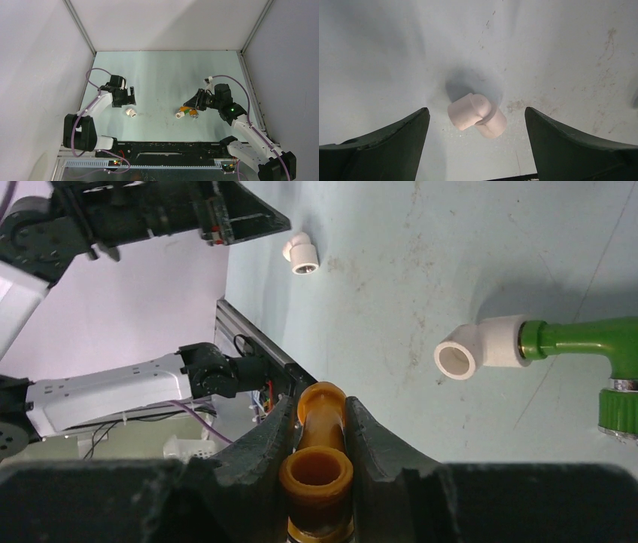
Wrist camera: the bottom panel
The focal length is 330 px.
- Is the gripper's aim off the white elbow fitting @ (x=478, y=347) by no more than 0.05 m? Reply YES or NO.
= NO.
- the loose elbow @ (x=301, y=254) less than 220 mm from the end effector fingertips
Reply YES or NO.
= NO.
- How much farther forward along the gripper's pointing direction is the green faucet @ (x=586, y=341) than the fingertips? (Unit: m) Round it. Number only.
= 0.05
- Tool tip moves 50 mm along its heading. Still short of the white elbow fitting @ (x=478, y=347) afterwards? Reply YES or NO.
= YES.
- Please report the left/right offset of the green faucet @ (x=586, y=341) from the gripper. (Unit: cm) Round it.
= 16 to the right
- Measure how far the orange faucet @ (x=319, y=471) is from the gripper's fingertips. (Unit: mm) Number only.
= 51
